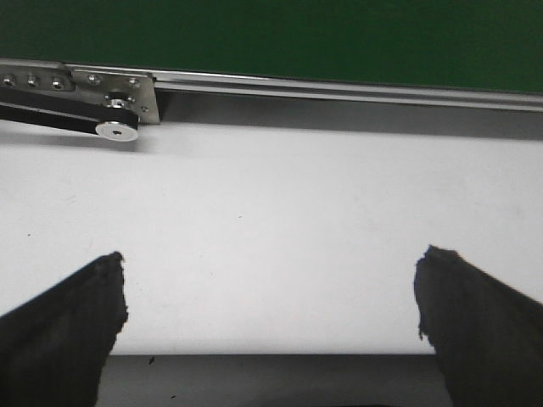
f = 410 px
As far as I can tell, the spot at pixel (417, 298) is 0.104 m from the camera.
As the crow flies, the spot at pixel (195, 242) to the spot at pixel (360, 64) is 0.173 m.
In this image, the depth of the spot at pixel (252, 42) is roughly 0.285 m.
The estimated depth of the spot at pixel (360, 64) from the camera is 0.291 m.
The range from the camera to the spot at pixel (486, 26) is 0.317 m.
